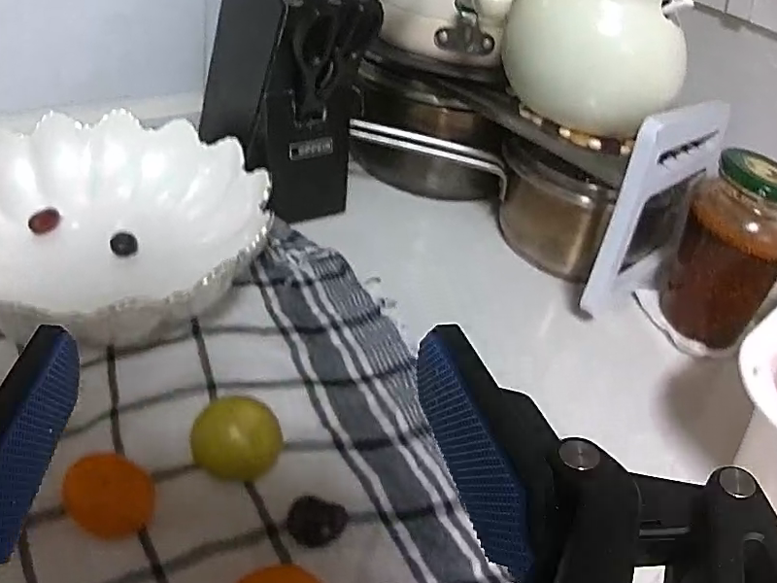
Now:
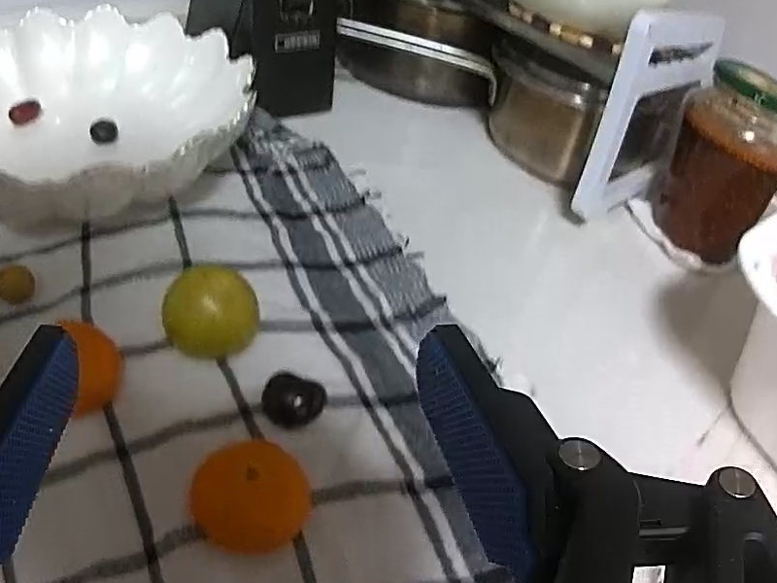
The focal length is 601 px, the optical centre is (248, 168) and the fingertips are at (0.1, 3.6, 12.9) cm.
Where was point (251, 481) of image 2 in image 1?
out of view
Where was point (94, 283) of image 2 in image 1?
[122, 406]
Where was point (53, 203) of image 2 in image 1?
[81, 332]
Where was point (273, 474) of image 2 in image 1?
out of view
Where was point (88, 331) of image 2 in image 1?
[120, 461]
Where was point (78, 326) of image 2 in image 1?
[110, 457]
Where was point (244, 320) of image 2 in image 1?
[268, 448]
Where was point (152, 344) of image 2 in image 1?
[181, 467]
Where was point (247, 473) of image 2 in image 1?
out of view
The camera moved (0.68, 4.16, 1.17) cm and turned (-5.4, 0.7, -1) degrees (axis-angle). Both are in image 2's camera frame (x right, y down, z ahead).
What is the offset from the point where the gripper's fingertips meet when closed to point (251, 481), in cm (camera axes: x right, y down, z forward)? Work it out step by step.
Match in image 1: out of view, so can't triangulate
Depth by eye: about 19.8 cm
Right of the camera: about 0.1 cm
Down from the camera: about 11.4 cm
Offset = (right, down, depth) - fingertips = (0.1, 11.4, 19.8) - (0.1, 3.6, 12.9) = (0.0, 7.8, 6.9) cm
Is that point where the fingertips would close? no
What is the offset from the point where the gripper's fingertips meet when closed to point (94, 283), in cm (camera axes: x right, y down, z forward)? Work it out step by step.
Match in image 1: (122, 406)
Lens distortion: too large to triangulate
Depth by eye: about 32.6 cm
Right of the camera: about -8.7 cm
Down from the camera: about 6.4 cm
Offset = (right, down, depth) - fingertips = (-8.7, 6.4, 32.6) - (0.1, 3.6, 12.9) = (-8.8, 2.8, 19.7) cm
Is that point where the fingertips would close? no
